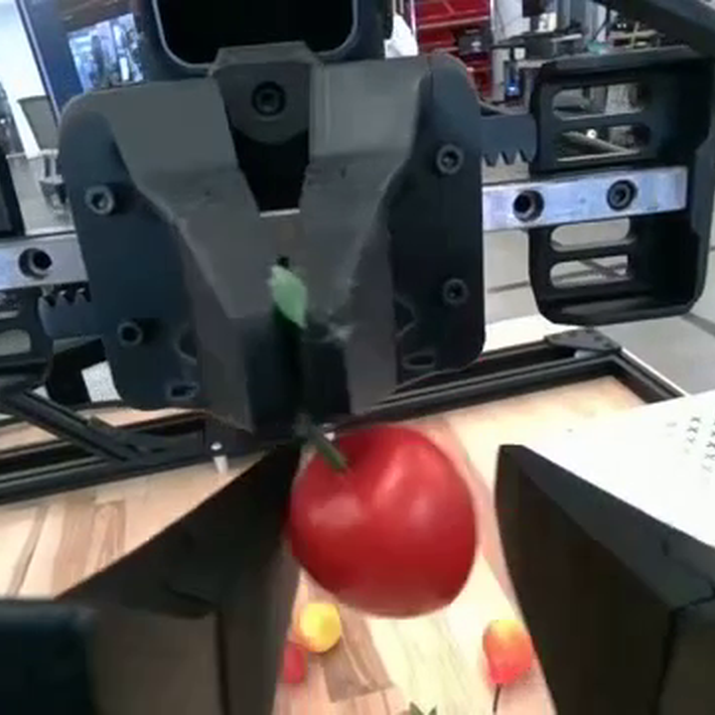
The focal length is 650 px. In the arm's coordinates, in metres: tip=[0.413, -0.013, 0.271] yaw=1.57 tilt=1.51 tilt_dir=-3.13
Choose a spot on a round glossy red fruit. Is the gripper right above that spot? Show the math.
Round glossy red fruit: pixel (384, 519)
Where the gripper would land: (401, 469)
Gap right in the image ≈ -0.004 m
Gap up in the image ≈ -0.025 m
Image right, in the arm's axes = (cos(yaw), sin(yaw)) = (cos(1.57), sin(1.57)) = (0.001, 1.000)
Image up, in the arm's axes = (-sin(yaw), cos(yaw)) = (-1.000, 0.001)
Move = gap right × image right + gap up × image up = -0.004 × (0.001, 1.000) + (-0.025) × (-1.000, 0.001) = (0.025, -0.004) m
New position = tip + move = (0.413, -0.013) + (0.025, -0.004) = (0.438, -0.017) m
Length of the move = √(0.025² + (-0.004)²) = 0.025 m
Lined up (within 0.02 m)? 0.025 ≥ 0.02, so no
